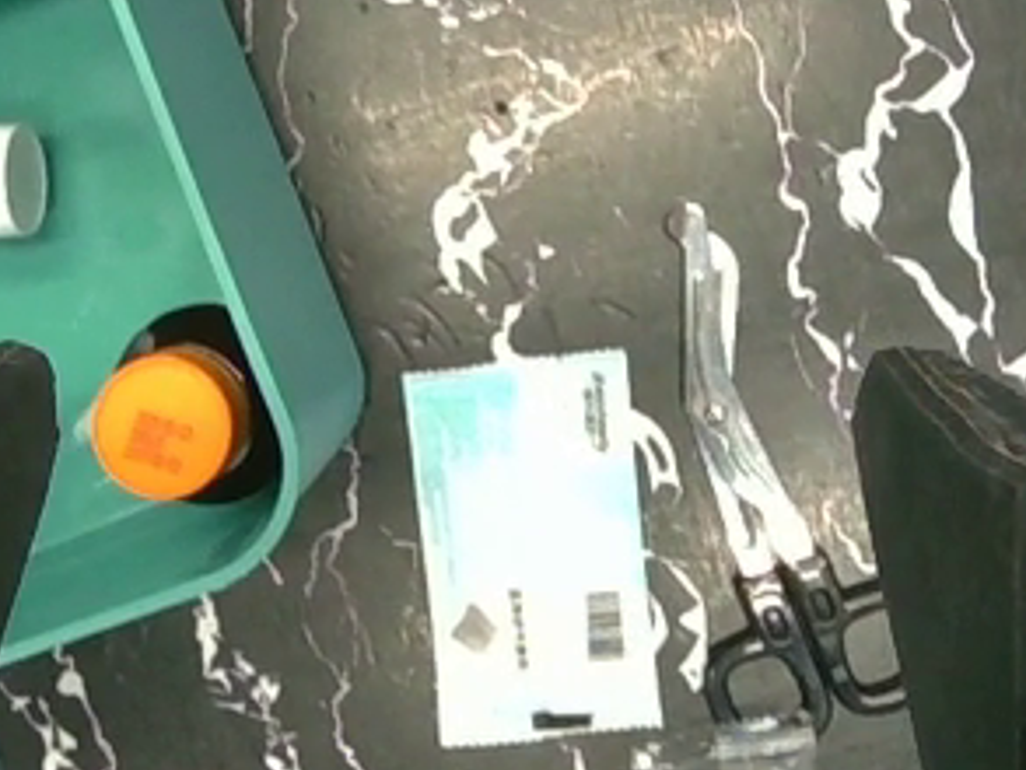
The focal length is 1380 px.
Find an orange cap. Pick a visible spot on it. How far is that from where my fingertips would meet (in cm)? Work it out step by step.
Where the fingertips would meet: pixel (452, 368), depth ≈ 14.9 cm
Orange cap: pixel (169, 418), depth ≈ 27.1 cm
Forward = object depth - fingertip depth = 27.1 - 14.9 = 12.2 cm
Right of the fingertips ≈ -6.2 cm
Down from the fingertips ≈ 2.4 cm
Straight-line distance = √(forward² + right² + down²) = √(12.2² + (-6.2)² + 2.4²) = 13.9 cm
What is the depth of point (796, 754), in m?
0.36
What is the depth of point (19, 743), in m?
0.37
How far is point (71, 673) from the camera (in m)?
0.37
